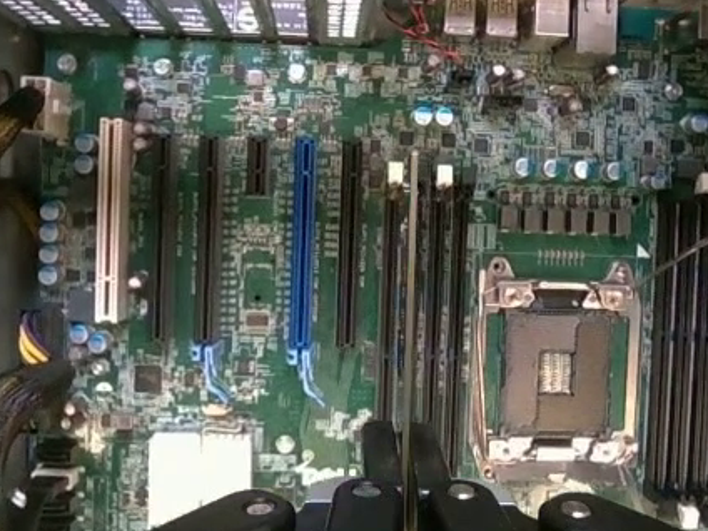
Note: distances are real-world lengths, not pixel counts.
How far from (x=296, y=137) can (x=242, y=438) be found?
0.437 ft

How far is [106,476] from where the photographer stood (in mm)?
294

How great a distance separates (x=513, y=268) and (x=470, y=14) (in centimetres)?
11.2

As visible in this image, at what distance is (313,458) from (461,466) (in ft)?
0.219

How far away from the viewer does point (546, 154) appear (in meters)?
0.294

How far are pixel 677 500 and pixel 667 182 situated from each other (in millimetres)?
141

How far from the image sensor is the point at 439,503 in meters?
0.106

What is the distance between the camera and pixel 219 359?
0.293 meters

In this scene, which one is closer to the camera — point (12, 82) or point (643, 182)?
point (12, 82)

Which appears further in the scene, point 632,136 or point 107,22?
point 632,136

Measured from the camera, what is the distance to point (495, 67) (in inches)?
10.94

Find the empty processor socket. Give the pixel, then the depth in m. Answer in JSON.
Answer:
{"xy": [555, 368], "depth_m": 0.298}

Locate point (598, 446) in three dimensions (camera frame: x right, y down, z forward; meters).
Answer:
(0.111, 0.082, 0.300)

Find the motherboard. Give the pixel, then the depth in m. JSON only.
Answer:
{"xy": [252, 333], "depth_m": 0.293}

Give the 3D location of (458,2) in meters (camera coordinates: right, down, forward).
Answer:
(0.044, -0.110, 0.271)

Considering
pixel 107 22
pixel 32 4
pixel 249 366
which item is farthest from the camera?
pixel 249 366

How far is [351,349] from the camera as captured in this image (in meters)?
0.295

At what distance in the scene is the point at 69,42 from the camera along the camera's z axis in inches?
11.05

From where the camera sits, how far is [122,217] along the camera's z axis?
27.7 cm

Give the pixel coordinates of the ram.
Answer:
[413,333]
